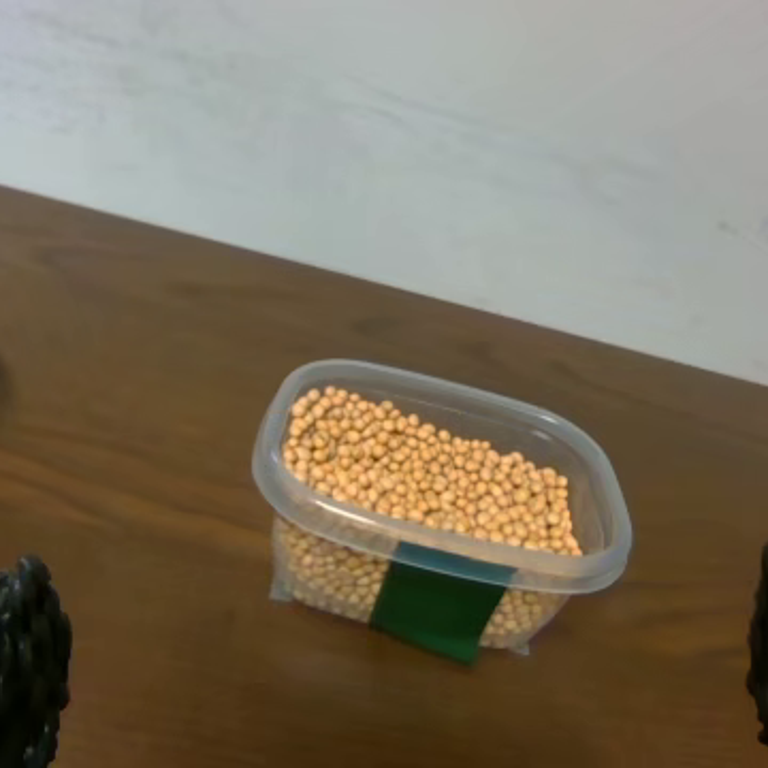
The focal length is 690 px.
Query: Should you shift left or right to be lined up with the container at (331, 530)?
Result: Left
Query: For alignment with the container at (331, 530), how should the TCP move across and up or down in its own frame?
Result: Left by 2.4 cm, then down by 8.3 cm
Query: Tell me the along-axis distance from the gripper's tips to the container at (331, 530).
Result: 13.4 cm
